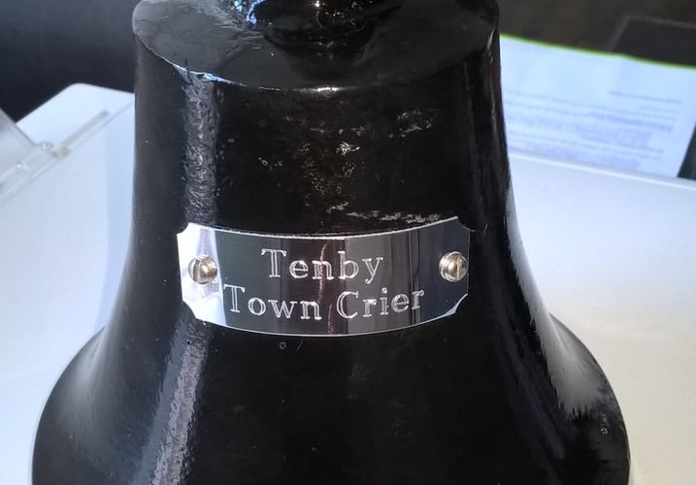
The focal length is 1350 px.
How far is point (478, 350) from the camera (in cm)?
35.3
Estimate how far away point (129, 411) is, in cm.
37.3
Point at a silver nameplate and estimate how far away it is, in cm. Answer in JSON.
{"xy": [325, 278], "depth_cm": 32.7}
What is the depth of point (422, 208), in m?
0.330
